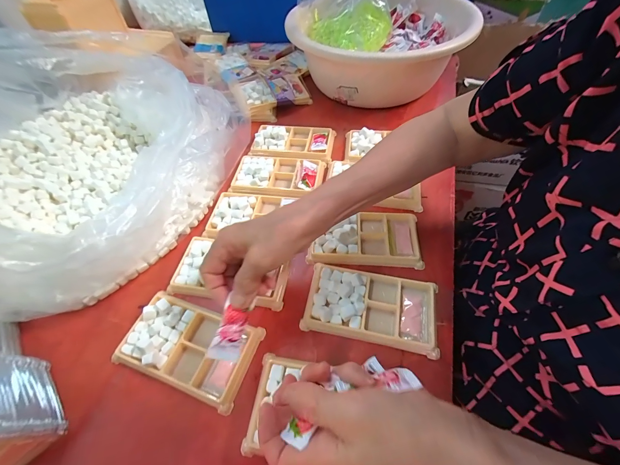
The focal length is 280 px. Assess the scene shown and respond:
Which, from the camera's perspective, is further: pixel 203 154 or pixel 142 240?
pixel 203 154

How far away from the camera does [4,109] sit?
40.1cm

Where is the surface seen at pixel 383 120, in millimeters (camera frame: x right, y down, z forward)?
(133, -203, 510)

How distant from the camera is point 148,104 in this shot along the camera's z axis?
0.452m

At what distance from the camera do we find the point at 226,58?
623mm

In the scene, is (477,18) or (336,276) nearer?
(336,276)

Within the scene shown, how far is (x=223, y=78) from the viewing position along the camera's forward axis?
1.955ft

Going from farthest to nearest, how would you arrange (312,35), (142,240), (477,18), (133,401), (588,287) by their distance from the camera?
(312,35), (477,18), (142,240), (133,401), (588,287)

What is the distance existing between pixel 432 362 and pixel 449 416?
4.42 inches

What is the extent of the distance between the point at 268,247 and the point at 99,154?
0.396m

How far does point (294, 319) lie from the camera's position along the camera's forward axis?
1.005ft

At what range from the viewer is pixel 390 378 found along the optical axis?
20.2 centimetres

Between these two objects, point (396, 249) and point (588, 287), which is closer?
point (588, 287)

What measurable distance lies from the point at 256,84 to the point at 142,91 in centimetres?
19.6

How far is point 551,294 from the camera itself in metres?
0.201

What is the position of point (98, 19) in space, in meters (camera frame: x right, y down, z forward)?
(-0.463, -0.469, 0.616)

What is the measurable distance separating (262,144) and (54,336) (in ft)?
1.214

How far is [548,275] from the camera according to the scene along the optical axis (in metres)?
0.204

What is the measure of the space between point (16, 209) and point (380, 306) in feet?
1.572

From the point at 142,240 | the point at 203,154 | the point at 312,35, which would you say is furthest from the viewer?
the point at 312,35

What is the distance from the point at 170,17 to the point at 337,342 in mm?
1041

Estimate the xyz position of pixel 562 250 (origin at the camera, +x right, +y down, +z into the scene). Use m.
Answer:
(0.178, 0.012, 0.198)

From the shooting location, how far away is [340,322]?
29.3cm
